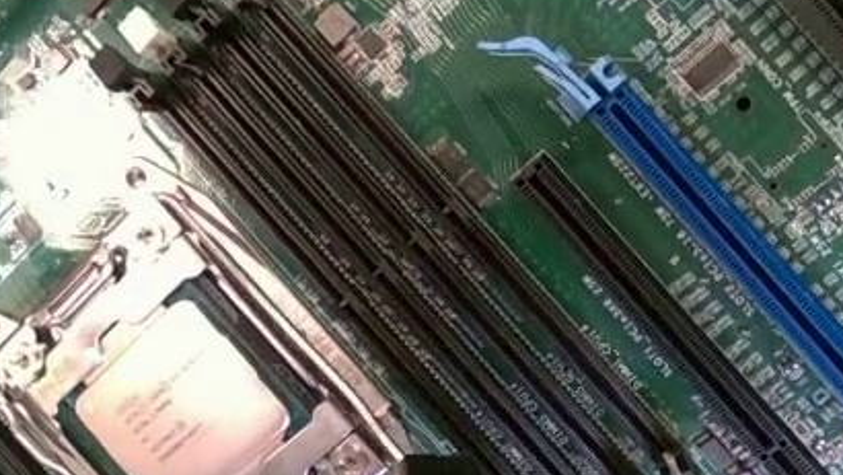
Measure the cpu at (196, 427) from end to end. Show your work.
True size ≈ 3.9 cm
Endpoints: (125, 352), (241, 474)
Apparent size = √((241 − 125)² + (474 − 352)²) = 168 px
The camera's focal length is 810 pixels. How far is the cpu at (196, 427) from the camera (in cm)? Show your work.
Distance = focal length × true size / apparent size = 810 × 3.9 / 168 = 18.8 cm
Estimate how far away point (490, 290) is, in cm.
17.3
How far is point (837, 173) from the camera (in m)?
0.16
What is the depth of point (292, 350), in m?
0.18
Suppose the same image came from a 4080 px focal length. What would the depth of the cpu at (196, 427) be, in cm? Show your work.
Distance = focal length × true size / apparent size = 4080 × 3.9 / 168 = 94.7 cm
